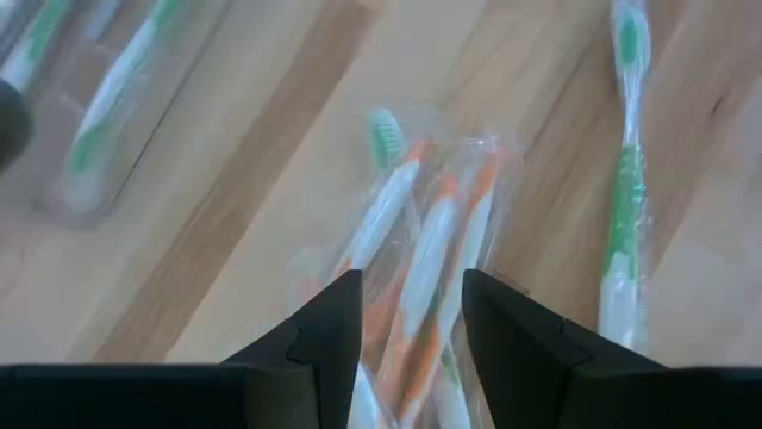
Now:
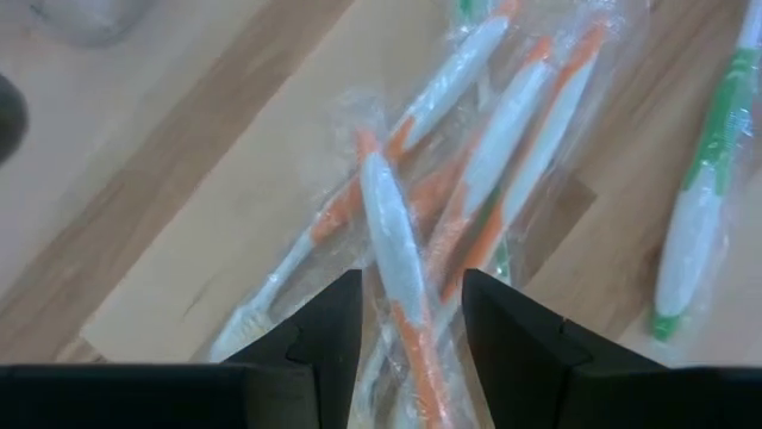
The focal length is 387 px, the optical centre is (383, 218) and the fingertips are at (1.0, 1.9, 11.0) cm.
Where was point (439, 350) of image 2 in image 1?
out of view
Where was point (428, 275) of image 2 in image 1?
[381, 400]
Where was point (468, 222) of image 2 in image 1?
[411, 343]
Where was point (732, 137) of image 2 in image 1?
[633, 227]
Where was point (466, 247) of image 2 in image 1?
[413, 364]
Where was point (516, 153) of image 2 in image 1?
[443, 274]
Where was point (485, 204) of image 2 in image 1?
[423, 324]
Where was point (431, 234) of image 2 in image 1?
[381, 360]
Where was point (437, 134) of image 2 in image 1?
[372, 271]
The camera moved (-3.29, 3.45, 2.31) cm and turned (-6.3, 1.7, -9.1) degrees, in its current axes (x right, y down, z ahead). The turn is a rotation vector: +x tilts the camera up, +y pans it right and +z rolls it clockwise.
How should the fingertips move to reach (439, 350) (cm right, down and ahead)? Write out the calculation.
Same point in image 1: out of view, so can't triangulate
Depth by eye ≈ 14.4 cm
Right of the camera = (x - centre x) · depth / focal length = (439 - 383) · 14.4 / 387 = 2.1 cm
Down from the camera = (y - centre y) · depth / focal length = (350 - 218) · 14.4 / 387 = 4.9 cm
From the fingertips = (right, down, depth) - fingertips = (2.1, 4.9, 14.4) - (1.0, 1.9, 11.0) = (1.1, 3.0, 3.4) cm
Would the fingertips close on that exact spot? no
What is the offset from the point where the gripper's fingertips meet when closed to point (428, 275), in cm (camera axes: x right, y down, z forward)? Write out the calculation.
Same point in image 1: (381, 400)
Lens distortion: small
Corrected for the turn = (381, 400) rotated by (6.3, -1.7, 9.1) degrees = (346, 347)
Parallax in x = 346 - 428 = -82 px
Pixels from centre = 346 - 383 = -37 px
Depth = (focal length · move right - pixels from centre · move ahead) / parallax = (387 · (-3.29) - (-37) · 2.31) / (-82) = (-1273.23 - (-85.47)) / (-82) = -1187.76 / (-82) = 14.5 cm
Right of the camera = (x - centre x) · depth / focal length = (428 - 383) · 14.5 / 387 = 1.7 cm
Down from the camera = (y - centre y) · depth / focal length = (275 - 218) · 14.5 / 387 = 2.1 cm
From the fingertips = (right, down, depth) - fingertips = (1.7, 2.1, 14.5) - (1.0, 1.9, 11.0) = (0.7, 0.2, 3.5) cm
Would the fingertips close on that exact spot? no
